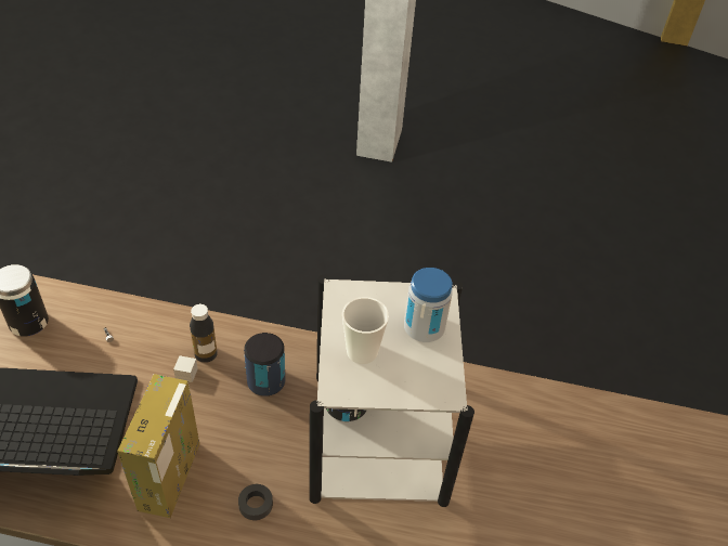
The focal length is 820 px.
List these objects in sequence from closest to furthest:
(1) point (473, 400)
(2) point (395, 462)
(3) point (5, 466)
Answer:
1. (3) point (5, 466)
2. (2) point (395, 462)
3. (1) point (473, 400)

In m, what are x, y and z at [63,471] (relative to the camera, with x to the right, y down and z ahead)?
(-0.458, 0.303, 1.262)

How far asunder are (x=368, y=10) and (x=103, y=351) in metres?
1.58

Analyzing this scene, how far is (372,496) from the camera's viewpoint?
4.718 ft

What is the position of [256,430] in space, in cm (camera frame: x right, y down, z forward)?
(-19.9, 29.2, 152.2)

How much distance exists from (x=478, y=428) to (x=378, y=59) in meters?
1.66

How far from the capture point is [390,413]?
138.7 cm

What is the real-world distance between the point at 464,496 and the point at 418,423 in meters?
0.18

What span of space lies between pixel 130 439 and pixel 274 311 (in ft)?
4.50

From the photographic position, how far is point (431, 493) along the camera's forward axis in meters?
1.45

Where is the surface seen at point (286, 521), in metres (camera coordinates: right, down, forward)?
(-0.132, 0.426, 1.405)

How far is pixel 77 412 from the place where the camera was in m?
1.51

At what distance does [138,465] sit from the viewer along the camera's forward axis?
127.8 centimetres

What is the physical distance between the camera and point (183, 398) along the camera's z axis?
134.2cm

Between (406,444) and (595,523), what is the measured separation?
15.02 inches

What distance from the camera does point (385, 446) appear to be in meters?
1.34

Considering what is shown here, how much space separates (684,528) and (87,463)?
3.473ft

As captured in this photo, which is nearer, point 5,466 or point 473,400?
point 5,466

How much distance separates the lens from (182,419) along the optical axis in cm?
136.0

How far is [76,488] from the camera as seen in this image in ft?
4.69

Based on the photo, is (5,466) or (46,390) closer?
(5,466)

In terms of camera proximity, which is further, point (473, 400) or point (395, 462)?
point (473, 400)

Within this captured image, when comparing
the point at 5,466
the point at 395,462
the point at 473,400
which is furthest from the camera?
the point at 473,400
